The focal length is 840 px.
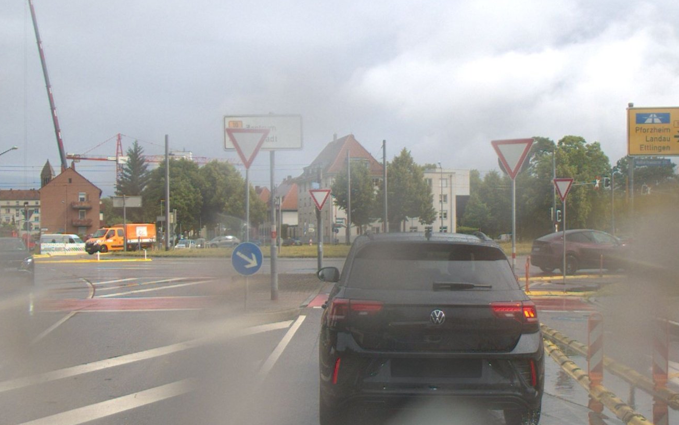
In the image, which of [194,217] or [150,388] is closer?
[150,388]

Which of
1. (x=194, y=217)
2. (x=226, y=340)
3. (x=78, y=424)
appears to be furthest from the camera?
(x=194, y=217)

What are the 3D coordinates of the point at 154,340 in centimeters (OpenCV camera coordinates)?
(-279, 184, 1278)

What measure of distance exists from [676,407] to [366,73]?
1298cm

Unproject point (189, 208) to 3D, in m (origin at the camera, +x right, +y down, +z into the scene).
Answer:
(-2.72, -0.07, 15.43)

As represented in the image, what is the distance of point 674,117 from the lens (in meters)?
19.4

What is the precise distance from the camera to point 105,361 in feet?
35.6

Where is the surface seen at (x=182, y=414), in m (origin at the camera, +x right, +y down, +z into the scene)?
(-1.33, 1.64, 7.19)

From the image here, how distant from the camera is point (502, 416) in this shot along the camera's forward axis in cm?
595

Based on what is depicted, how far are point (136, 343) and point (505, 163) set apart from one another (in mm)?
7380

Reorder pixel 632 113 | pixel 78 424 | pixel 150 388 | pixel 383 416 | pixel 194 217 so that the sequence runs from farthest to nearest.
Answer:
pixel 632 113 → pixel 194 217 → pixel 150 388 → pixel 78 424 → pixel 383 416

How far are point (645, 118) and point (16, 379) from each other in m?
15.3

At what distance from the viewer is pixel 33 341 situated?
13.2 metres

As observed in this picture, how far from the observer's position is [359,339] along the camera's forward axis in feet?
20.0

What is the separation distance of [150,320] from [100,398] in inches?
301

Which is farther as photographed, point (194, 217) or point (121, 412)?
point (194, 217)

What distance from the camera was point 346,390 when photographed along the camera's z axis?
5.98m

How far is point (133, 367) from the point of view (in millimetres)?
10104

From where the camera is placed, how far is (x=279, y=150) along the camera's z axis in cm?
1981

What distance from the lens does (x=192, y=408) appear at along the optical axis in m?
7.65

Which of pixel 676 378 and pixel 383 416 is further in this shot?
pixel 676 378

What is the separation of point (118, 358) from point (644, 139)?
13604 millimetres

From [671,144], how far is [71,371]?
1475 cm
